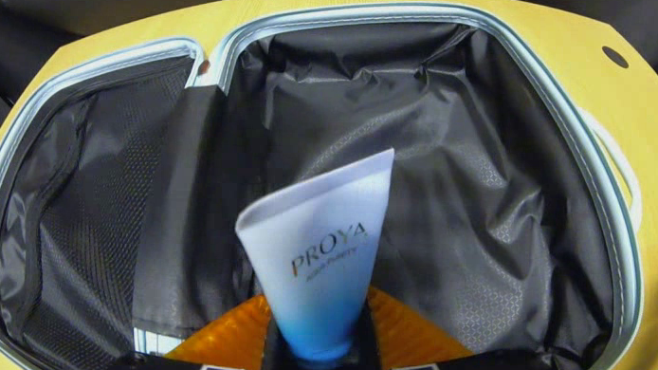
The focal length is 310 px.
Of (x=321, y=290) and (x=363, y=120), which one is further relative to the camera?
(x=363, y=120)

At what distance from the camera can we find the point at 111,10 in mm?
304

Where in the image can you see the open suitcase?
(603, 198)

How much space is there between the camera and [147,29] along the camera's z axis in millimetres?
324

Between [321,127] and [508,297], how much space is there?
6.98 inches

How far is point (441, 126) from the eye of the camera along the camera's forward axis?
20.3 centimetres

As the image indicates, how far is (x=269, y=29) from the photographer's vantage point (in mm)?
191

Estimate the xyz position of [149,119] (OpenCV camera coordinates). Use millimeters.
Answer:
(-126, -50, 179)

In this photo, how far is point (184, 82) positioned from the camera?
188mm

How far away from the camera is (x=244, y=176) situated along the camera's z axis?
0.555ft

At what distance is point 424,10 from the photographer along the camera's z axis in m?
0.187

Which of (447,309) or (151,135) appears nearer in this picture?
(447,309)

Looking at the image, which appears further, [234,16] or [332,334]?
[234,16]

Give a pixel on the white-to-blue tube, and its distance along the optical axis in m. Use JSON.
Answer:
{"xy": [319, 251], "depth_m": 0.083}

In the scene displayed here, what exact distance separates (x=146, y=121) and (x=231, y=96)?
0.070m

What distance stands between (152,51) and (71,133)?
0.112 m

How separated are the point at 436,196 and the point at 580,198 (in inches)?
3.66

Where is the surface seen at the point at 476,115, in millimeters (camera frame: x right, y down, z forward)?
(114, -59, 205)

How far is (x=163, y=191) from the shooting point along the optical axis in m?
0.130
